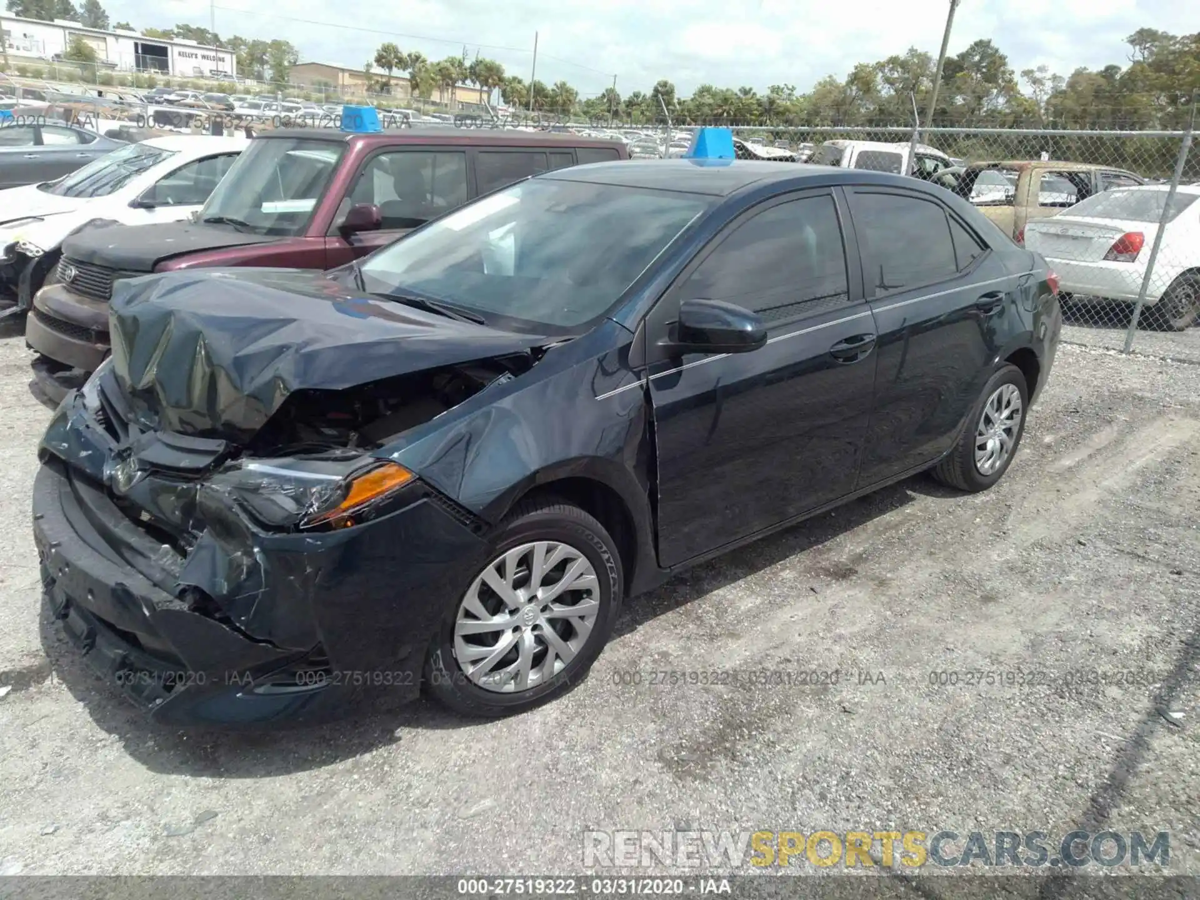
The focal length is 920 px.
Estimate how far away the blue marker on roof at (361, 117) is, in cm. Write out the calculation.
Opposite edges: (340, 123), (382, 123)
Actual size ≈ 33.1 cm
Size in the image = 382 − 340 = 42 px
Depth = focal length × actual size ÷ size in the image = 920 × 33.1 ÷ 42 = 725.0 cm
